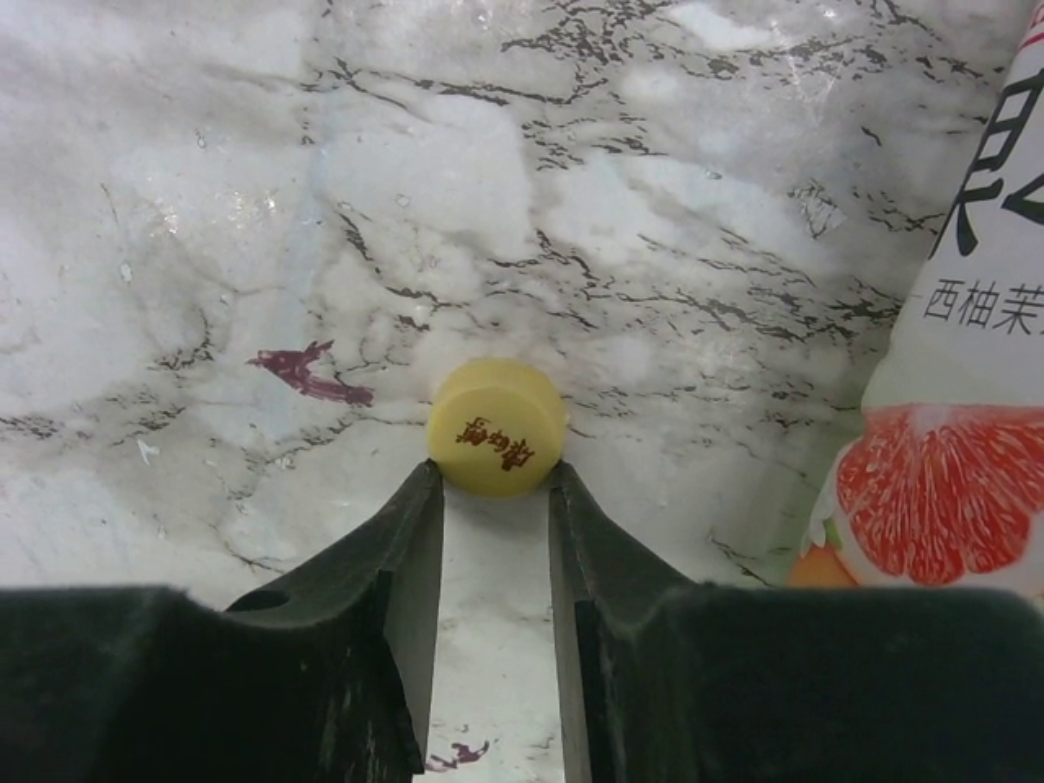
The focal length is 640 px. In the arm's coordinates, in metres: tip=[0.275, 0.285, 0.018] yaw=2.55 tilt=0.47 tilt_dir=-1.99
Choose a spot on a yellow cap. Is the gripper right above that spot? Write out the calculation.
Yellow cap: pixel (498, 420)
Spot straight below the gripper: (501, 479)
Error right in the picture ≈ 0.001 m
Error up in the picture ≈ 0.019 m
Picture right, in the arm's axes = (cos(yaw), sin(yaw)) = (cos(2.55), sin(2.55)) = (-0.830, 0.558)
Picture up, in the arm's axes = (-sin(yaw), cos(yaw)) = (-0.558, -0.830)
Move = error right × picture right + error up × picture up = 0.001 × (-0.830, 0.558) + 0.019 × (-0.558, -0.830) = (-0.011, -0.015) m
Goal = tip + move = (0.275, 0.285) + (-0.011, -0.015) = (0.264, 0.270) m
Length of the move = √((-0.011)² + (-0.015)²) = 0.019 m
Lined up (within 0.02 m)? 0.019 < 0.02, so yes
